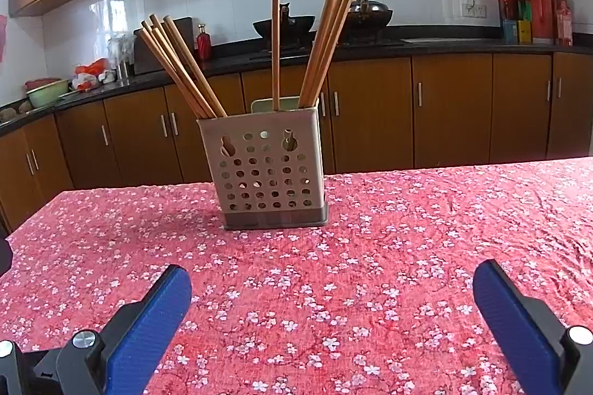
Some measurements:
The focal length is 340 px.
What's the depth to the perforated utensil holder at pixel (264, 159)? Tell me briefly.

That's 36.5 centimetres.

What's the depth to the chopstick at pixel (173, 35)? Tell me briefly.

That's 28.5 centimetres.

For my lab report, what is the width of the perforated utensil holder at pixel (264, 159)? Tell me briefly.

Around 12.7 centimetres, I'd say.

